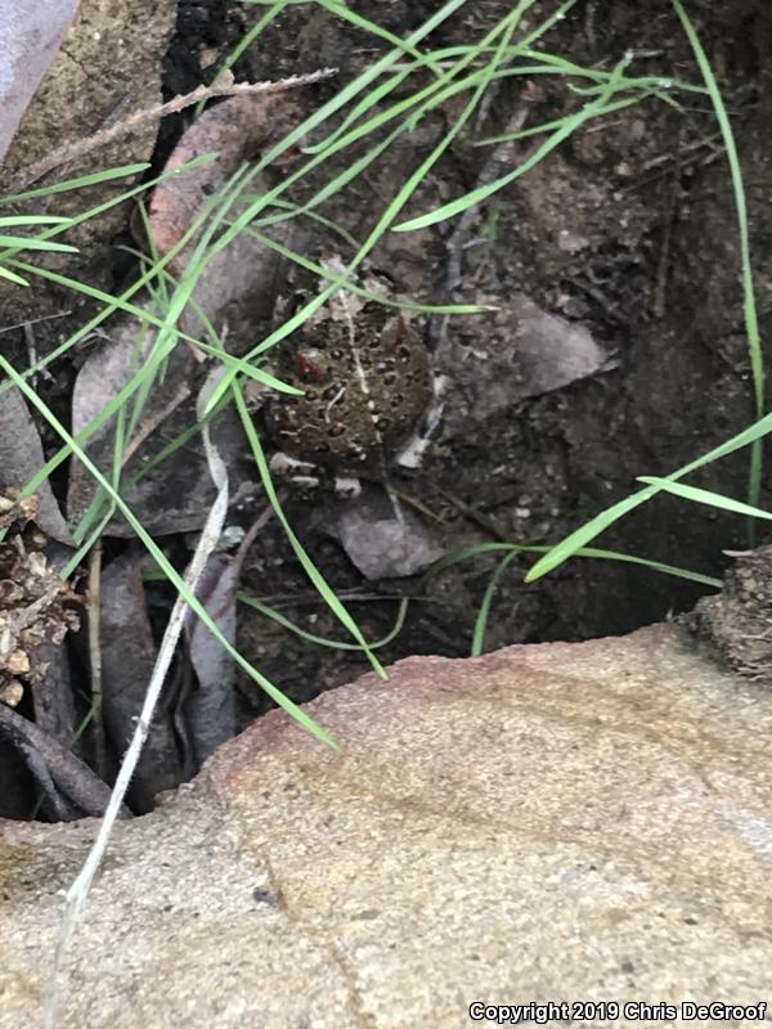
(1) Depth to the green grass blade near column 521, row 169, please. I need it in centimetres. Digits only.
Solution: 44.1
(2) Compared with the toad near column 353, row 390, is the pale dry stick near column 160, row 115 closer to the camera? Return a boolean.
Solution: True
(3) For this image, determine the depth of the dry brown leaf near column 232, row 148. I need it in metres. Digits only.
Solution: 0.472
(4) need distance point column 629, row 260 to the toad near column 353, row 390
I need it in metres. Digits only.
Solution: 0.104
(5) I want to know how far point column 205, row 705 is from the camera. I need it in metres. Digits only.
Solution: 0.487
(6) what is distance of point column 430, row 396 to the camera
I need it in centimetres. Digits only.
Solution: 52.2
